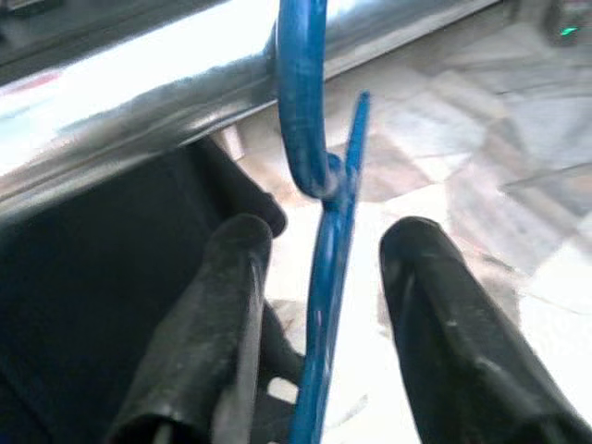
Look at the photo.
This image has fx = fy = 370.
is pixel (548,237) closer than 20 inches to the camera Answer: no
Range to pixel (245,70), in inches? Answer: approx. 3.3 inches
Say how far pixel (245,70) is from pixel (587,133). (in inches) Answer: approx. 50.8 inches
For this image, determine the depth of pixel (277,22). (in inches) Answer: approx. 2.8 inches
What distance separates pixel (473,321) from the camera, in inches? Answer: approx. 2.4 inches
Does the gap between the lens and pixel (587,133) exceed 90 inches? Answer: no
